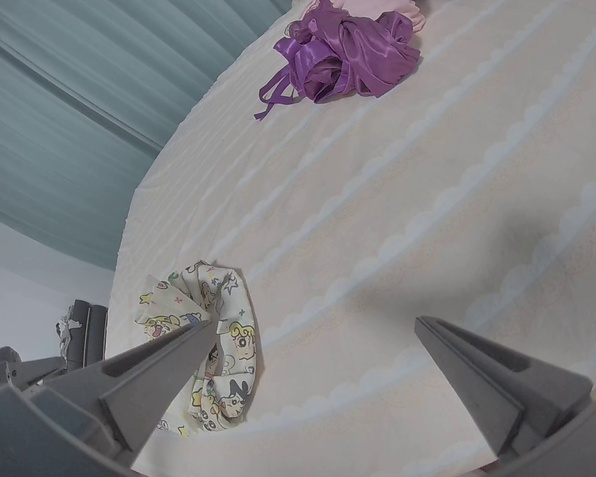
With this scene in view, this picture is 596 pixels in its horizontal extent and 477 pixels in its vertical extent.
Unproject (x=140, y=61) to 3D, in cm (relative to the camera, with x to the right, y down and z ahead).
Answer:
(-96.7, -101.8, 90.8)

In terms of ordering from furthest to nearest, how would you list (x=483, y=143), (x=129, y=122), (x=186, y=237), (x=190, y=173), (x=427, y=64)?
(x=129, y=122) > (x=190, y=173) > (x=186, y=237) > (x=427, y=64) > (x=483, y=143)

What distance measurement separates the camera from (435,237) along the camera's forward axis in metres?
0.147

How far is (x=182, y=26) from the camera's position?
84.7cm

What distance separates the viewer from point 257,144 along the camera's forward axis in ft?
1.178

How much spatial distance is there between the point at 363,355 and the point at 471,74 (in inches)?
11.30

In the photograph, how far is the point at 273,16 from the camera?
948 millimetres

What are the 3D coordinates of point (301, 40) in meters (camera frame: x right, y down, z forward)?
(0.002, -0.303, 0.263)

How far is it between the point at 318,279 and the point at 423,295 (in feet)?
0.299

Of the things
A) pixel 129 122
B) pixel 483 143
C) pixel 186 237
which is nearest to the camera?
pixel 483 143

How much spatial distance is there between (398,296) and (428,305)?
0.073 ft

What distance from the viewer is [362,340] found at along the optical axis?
0.158 m

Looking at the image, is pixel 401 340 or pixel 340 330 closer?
pixel 401 340

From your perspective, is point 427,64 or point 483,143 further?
point 427,64

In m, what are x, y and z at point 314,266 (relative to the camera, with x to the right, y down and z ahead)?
(0.015, 0.027, 0.209)

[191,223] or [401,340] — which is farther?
[191,223]

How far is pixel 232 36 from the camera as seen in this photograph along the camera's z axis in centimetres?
98.5

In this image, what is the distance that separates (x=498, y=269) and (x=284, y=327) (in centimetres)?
18.2

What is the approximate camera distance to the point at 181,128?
978mm

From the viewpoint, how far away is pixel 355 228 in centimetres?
19.4

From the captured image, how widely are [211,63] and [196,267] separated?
1414mm

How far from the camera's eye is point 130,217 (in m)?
1.038

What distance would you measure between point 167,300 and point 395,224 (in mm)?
244
